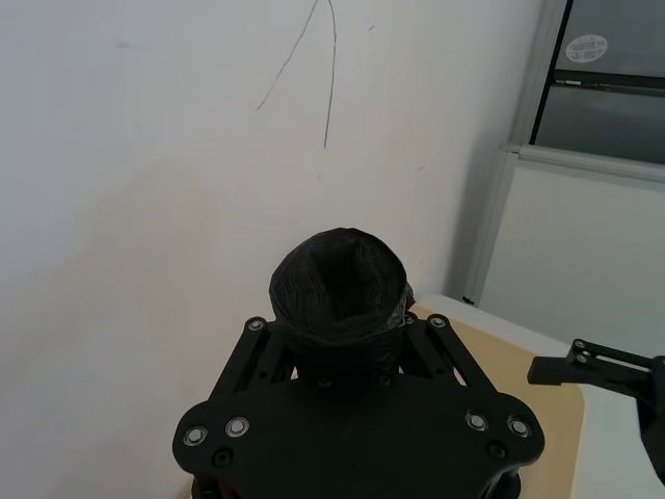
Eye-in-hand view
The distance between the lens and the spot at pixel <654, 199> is 0.742 meters.
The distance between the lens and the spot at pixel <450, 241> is 0.814 meters.
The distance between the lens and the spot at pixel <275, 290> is 0.123 meters.
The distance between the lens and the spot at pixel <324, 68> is 0.310 meters.
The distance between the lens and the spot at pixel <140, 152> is 0.207 meters.
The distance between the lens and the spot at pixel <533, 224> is 0.859 meters.
